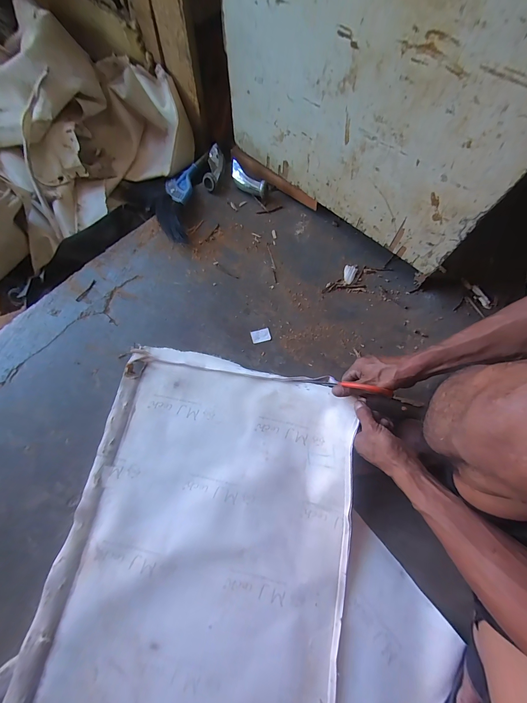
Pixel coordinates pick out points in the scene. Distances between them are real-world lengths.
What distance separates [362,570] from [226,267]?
65.1cm

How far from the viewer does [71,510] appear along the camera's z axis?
1.594ft

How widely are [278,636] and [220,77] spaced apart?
1129 millimetres

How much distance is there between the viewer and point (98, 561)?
0.460m

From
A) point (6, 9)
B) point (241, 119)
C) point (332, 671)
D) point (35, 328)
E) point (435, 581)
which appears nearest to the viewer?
point (332, 671)

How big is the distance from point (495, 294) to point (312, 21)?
0.638 m

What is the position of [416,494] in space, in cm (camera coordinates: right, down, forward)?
(20.4, 19.1, 37.4)

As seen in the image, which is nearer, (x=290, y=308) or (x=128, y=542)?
(x=128, y=542)

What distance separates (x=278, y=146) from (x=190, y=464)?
0.717 meters

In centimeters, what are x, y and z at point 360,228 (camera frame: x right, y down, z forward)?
(22.5, -28.3, 64.9)

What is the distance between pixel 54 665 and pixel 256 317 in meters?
0.650

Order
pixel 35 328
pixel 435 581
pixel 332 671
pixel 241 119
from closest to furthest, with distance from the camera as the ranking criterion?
1. pixel 332 671
2. pixel 435 581
3. pixel 35 328
4. pixel 241 119

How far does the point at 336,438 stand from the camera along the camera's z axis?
18.97 inches

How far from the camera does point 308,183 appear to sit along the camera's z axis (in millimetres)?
666

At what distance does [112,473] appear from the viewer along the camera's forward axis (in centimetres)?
51.2

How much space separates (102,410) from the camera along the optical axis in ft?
1.799

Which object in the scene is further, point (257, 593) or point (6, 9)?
point (6, 9)

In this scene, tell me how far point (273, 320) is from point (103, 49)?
865 millimetres

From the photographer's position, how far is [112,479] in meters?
0.508

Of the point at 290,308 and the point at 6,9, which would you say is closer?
the point at 290,308

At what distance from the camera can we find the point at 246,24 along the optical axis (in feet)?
1.654

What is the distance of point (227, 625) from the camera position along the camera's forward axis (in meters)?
0.438

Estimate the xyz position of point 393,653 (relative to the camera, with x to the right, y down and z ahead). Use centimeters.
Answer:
(20.0, 46.5, 43.3)
